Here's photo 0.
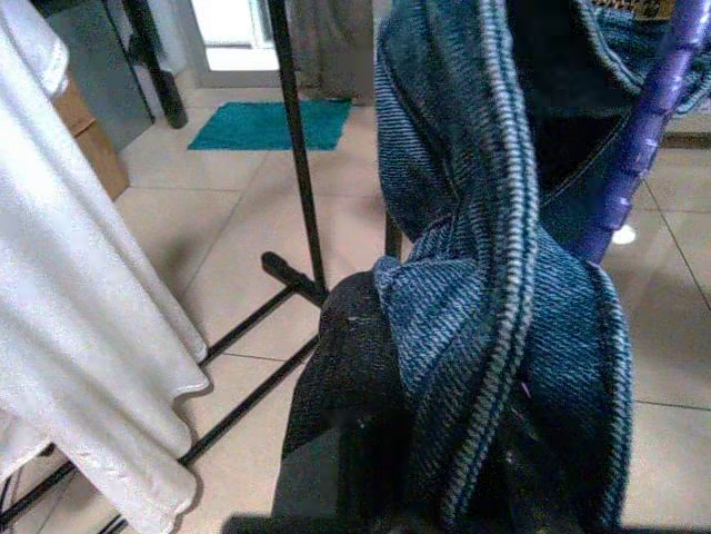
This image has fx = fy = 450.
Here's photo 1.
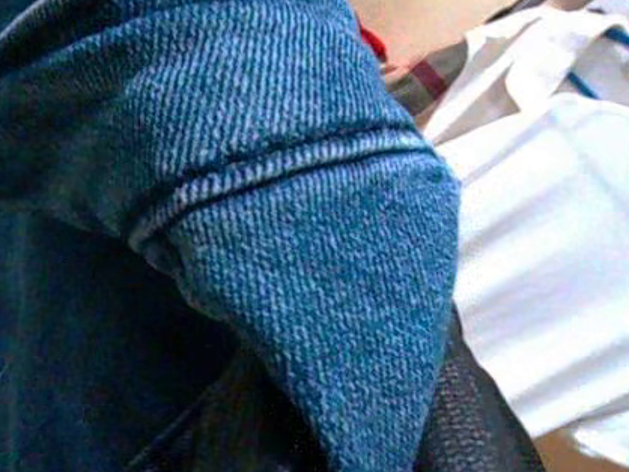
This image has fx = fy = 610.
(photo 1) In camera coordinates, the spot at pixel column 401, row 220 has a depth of 0.066 m.
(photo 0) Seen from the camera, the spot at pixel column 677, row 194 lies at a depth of 1.101 m.
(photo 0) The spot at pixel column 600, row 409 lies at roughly 0.065 m from the camera.
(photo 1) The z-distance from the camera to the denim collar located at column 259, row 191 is 0.062 m.
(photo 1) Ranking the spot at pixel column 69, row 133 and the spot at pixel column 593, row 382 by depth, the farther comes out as the spot at pixel column 593, row 382.
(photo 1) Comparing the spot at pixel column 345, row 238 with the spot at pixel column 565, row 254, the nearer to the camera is the spot at pixel column 345, row 238.
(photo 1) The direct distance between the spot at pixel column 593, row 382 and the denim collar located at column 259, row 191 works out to 0.657 m.
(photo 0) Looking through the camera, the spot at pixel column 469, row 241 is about 0.073 m away.
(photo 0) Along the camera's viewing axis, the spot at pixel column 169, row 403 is 0.715 m out.
